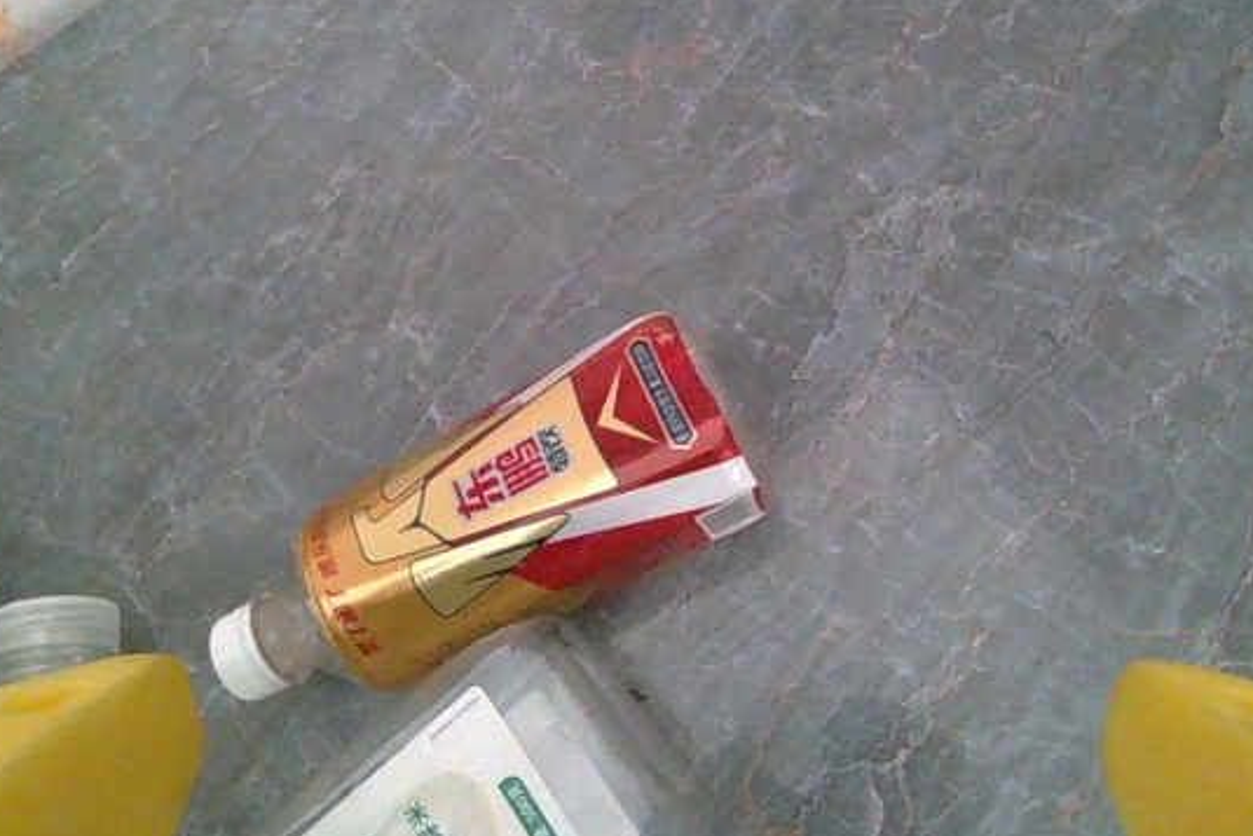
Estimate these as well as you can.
Operator: Would the gold-and-red bottle at pixel (507,506) be too wide for fingers opened to 0.1 metres? (yes/no)
Robot: No.
Operator: Compared to the white-labelled bottle at pixel (453,823), is the gold-and-red bottle at pixel (507,506) down or up on screen?
Robot: Up.
